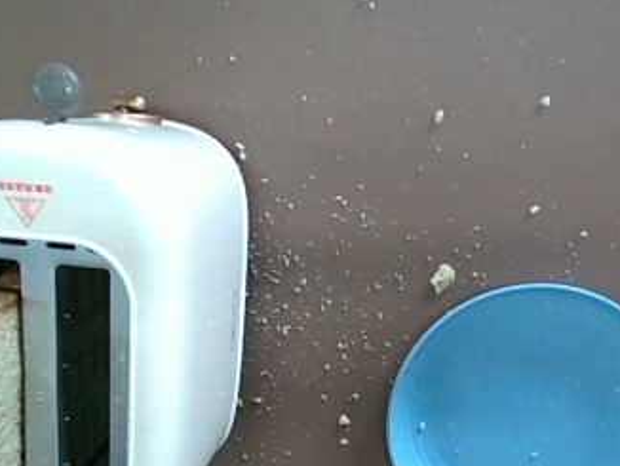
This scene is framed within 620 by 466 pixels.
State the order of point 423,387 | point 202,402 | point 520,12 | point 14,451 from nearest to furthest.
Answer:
point 14,451 < point 202,402 < point 520,12 < point 423,387

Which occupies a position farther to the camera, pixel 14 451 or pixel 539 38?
pixel 539 38

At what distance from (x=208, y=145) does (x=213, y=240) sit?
7.7cm

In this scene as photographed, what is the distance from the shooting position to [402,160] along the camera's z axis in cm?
47.9

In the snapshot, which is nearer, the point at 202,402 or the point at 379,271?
the point at 202,402

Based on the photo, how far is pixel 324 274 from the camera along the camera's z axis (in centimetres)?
49.4

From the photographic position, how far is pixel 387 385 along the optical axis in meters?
0.500

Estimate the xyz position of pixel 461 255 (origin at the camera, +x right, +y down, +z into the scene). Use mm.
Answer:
(101, 15, 483)

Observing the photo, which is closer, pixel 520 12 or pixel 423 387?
pixel 520 12

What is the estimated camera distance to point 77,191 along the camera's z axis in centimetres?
33.5

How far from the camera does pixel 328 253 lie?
492mm

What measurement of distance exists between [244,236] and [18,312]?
6.13 inches

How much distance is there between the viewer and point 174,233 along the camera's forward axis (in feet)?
1.132

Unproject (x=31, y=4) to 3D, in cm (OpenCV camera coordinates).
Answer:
(-17.0, -13.9, 48.9)

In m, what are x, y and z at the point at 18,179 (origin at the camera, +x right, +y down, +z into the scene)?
(-0.125, -0.022, 0.336)

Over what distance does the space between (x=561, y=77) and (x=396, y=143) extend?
112 millimetres

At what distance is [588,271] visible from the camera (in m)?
0.475

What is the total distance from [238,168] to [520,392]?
9.49 inches

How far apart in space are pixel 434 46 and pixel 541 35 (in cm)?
6.7

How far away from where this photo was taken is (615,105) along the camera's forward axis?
46.0 centimetres

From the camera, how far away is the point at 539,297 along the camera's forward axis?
466mm

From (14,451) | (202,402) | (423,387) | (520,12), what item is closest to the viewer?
(14,451)

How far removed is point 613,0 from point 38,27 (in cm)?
35.6
